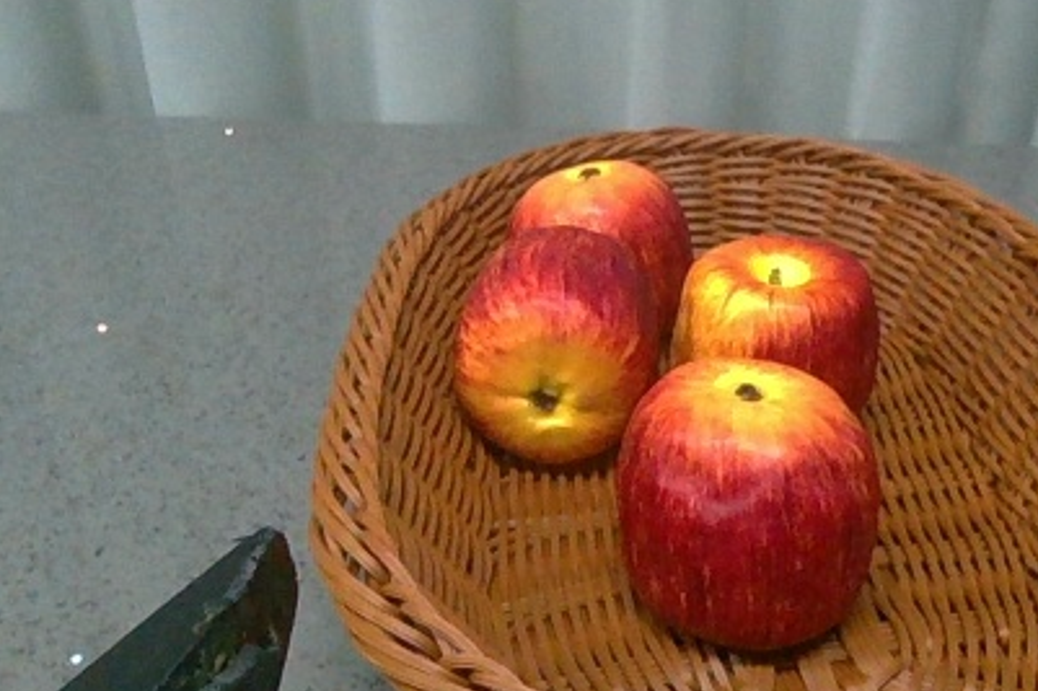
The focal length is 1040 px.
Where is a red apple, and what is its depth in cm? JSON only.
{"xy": [749, 469], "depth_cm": 24.5}
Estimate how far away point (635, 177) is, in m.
0.38
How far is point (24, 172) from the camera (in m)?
0.58
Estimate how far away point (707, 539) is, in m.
0.25
